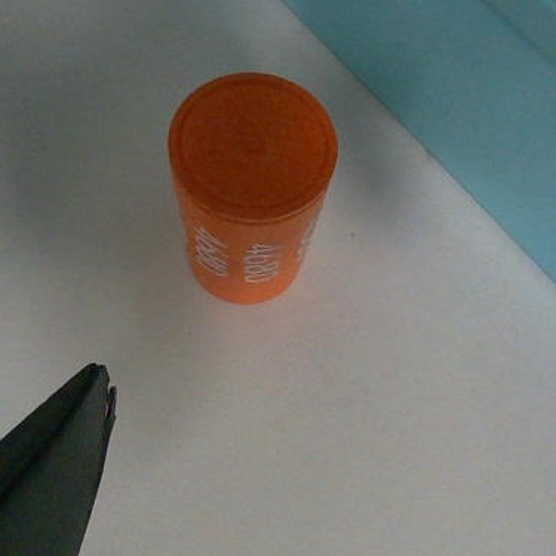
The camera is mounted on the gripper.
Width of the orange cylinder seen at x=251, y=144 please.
I'd put it at 4.2 centimeters.
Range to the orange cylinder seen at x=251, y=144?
The camera is 16.1 centimeters from the orange cylinder seen at x=251, y=144.
